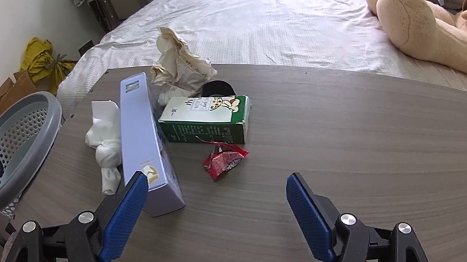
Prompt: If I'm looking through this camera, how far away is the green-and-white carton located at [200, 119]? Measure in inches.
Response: Estimated at 7.5 inches.

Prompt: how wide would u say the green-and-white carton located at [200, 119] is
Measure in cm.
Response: I'd put it at 4.2 centimeters.

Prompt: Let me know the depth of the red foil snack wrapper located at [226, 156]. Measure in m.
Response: About 0.177 meters.

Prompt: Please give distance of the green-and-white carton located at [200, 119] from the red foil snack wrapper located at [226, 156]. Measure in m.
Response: They're about 0.040 meters apart.

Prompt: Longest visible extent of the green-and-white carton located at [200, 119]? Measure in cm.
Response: close to 8.1 centimeters

